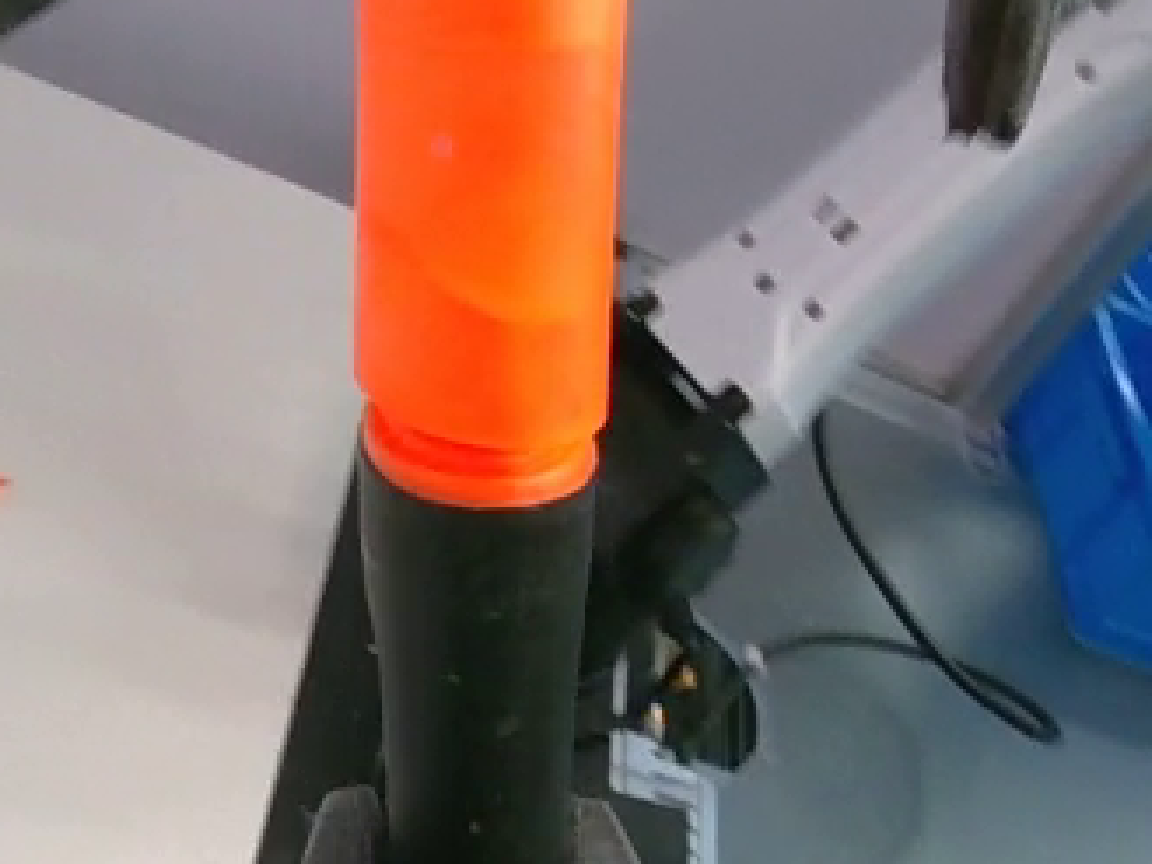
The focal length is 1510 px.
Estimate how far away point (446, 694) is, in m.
0.103
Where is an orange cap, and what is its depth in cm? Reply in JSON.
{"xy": [484, 1], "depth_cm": 8.1}
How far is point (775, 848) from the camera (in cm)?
59.6
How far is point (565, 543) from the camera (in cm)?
9.9
